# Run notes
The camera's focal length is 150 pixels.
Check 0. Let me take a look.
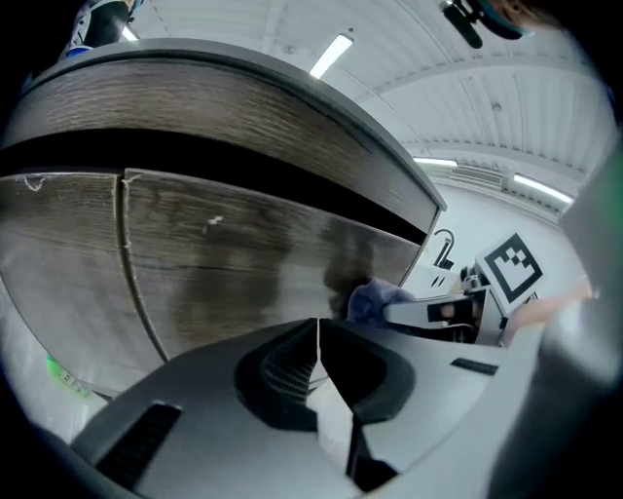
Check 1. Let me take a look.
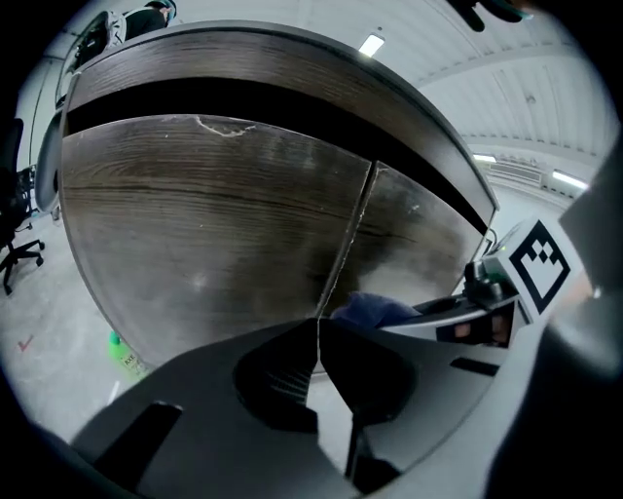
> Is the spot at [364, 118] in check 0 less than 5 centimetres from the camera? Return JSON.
{"estimate": false}
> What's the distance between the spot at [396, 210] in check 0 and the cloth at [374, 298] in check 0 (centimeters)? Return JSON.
{"estimate_cm": 11.4}
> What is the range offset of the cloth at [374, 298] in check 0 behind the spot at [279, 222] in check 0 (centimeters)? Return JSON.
{"estimate_cm": 6.7}
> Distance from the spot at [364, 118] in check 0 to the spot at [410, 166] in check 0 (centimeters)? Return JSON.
{"estimate_cm": 7.9}
